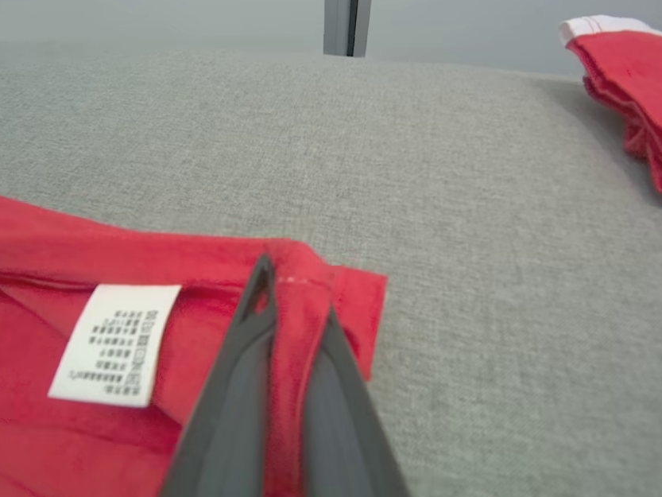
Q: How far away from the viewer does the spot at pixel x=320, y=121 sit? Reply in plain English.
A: That's 222 millimetres.
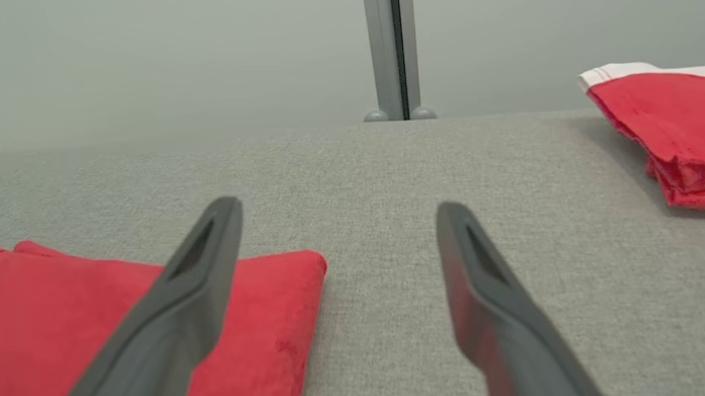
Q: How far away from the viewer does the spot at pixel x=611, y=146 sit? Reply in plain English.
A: That's 358 millimetres.
